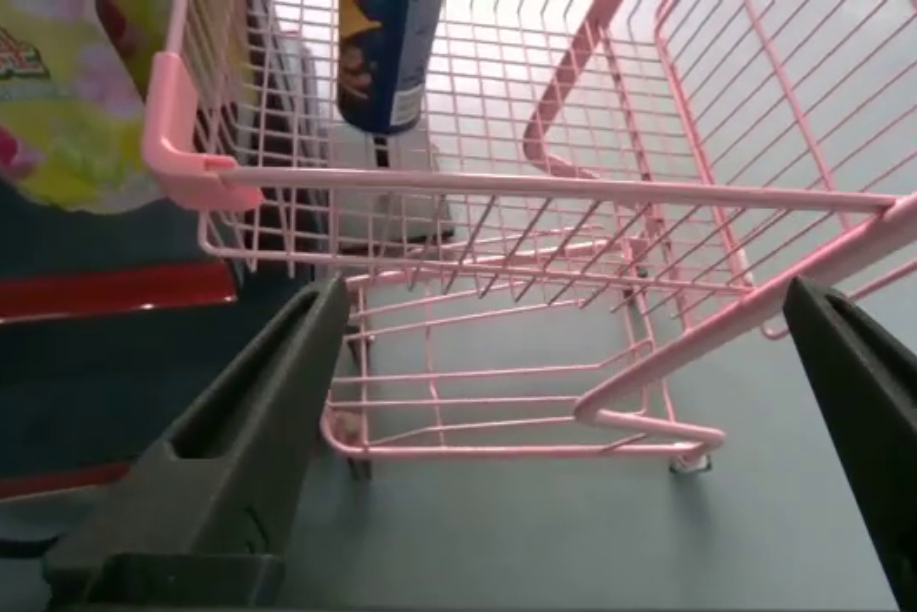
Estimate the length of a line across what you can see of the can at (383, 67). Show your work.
Physical size ~ 6.0 cm
Edges: (340, 66), (426, 68)
Apparent size = sqrt((426 - 340)**2 + (68 - 66)**2) = 86 px
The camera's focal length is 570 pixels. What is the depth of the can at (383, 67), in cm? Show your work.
Distance = focal length * physical size / apparent size = 570 * 6.0 / 86 = 39.8 cm
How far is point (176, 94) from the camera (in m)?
0.282
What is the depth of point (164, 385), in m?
0.800
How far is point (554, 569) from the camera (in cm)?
91.1
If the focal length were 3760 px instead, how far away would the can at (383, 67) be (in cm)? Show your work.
Distance = focal length * physical size / apparent size = 3760 * 6.0 / 86 = 262.3 cm
